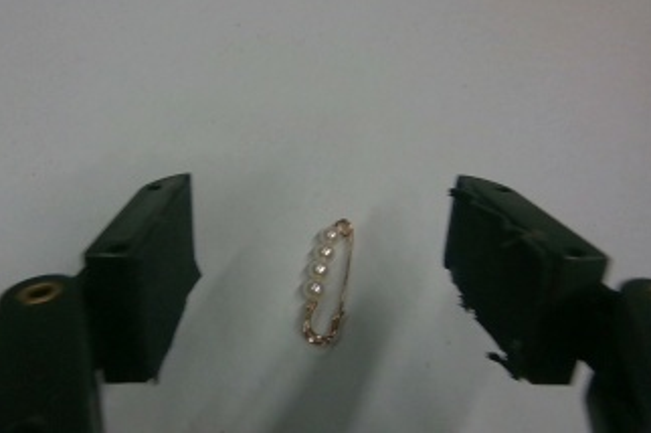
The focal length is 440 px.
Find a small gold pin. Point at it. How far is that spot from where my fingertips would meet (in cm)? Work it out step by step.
Where the fingertips would meet: at (318, 219), depth: about 11.4 cm
Small gold pin: at (328, 282), depth: about 12.4 cm
Ahead = object depth - fingertip depth = 12.4 - 11.4 = 1.0 cm
Right of the fingertips: about 0.4 cm
Down from the fingertips: about 1.8 cm
Total distance = sqrt(ahead^2 + right^2 + down^2) = sqrt(1.0^2 + 0.4^2 + 1.8^2) = 2.1 cm
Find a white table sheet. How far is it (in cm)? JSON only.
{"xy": [277, 59], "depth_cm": 17.3}
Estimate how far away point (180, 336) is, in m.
0.112
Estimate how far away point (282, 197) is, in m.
0.138
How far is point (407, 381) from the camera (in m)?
0.113
